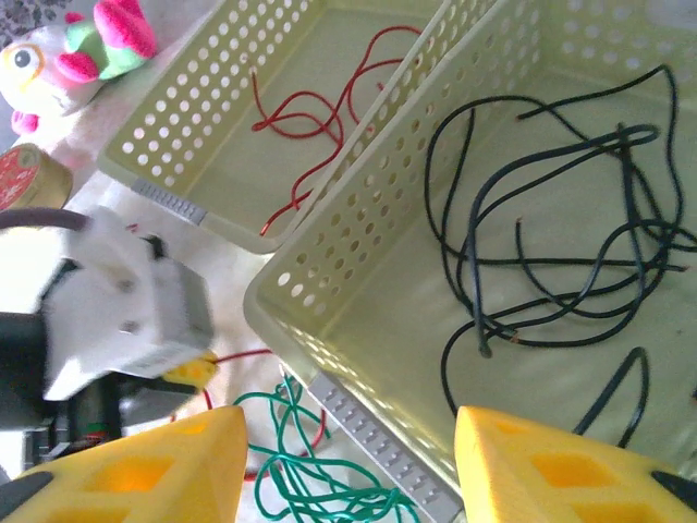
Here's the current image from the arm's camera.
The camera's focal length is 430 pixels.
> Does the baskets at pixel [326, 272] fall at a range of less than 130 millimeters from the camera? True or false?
False
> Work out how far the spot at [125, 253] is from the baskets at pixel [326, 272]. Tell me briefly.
Around 116 millimeters, point to point.
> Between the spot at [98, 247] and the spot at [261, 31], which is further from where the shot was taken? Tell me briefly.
It would be the spot at [261, 31].
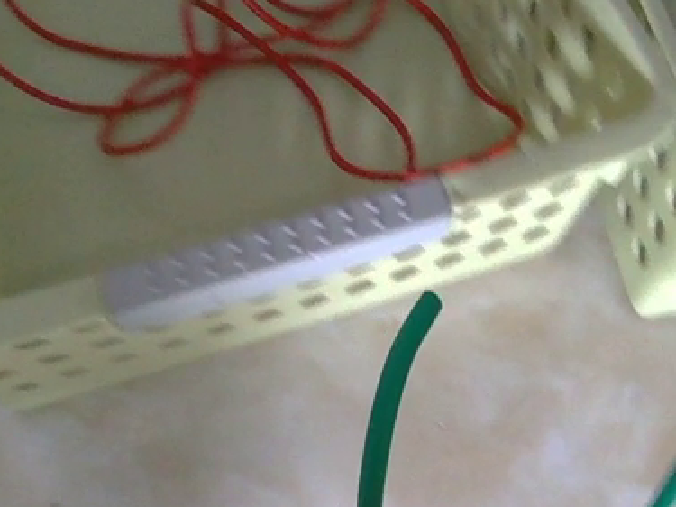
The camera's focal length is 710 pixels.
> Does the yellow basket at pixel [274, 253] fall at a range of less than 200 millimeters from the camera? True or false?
True
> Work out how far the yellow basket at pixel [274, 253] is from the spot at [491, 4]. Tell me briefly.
Around 145 millimeters, point to point.
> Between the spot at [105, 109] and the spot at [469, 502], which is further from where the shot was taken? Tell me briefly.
It would be the spot at [105, 109].
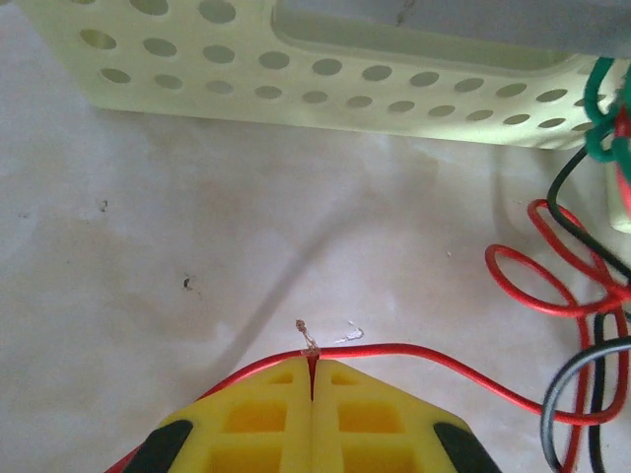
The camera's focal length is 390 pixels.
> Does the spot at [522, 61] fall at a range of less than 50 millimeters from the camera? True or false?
False
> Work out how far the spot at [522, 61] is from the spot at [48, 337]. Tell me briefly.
Around 154 millimeters, point to point.
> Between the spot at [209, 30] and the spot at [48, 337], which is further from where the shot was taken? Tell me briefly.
It would be the spot at [48, 337].
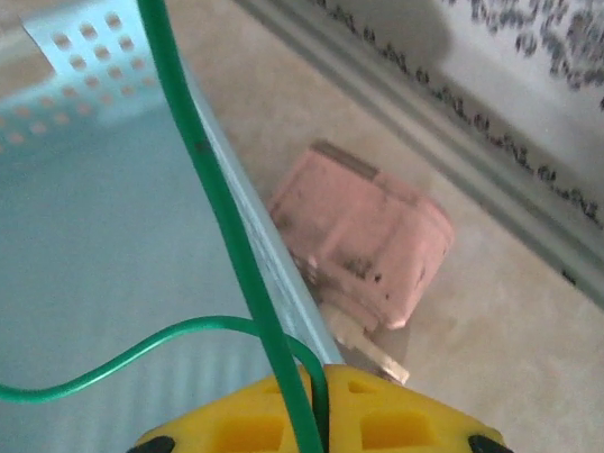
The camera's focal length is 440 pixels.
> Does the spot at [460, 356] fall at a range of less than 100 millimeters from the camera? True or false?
False
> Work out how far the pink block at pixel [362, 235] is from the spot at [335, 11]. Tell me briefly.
Around 251 millimeters, point to point.
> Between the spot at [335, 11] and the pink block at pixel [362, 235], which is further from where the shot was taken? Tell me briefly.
It would be the spot at [335, 11].
